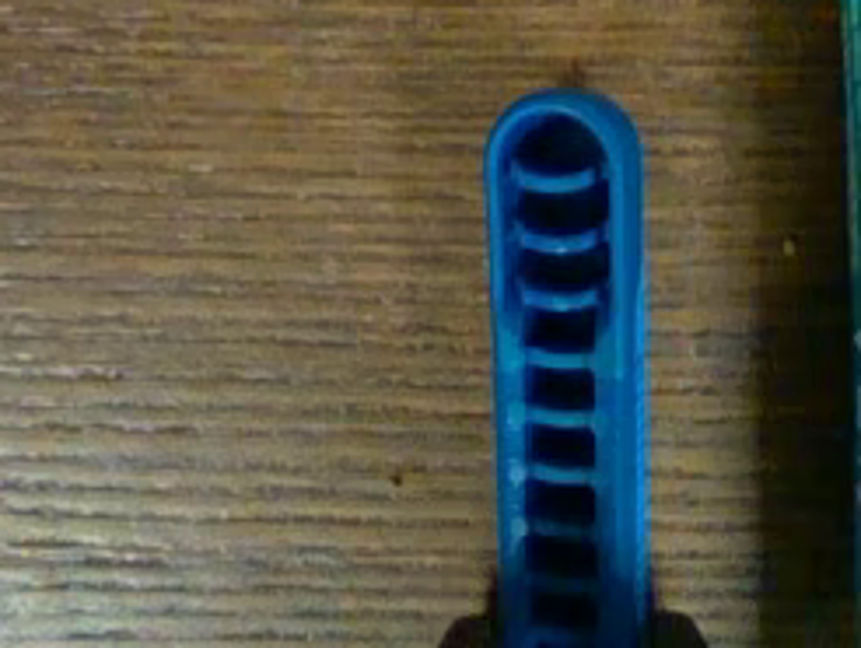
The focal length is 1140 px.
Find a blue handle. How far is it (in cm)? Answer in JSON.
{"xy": [561, 169], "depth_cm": 8.6}
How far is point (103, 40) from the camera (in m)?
0.09
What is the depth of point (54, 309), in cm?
9.4
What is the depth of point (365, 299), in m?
0.09
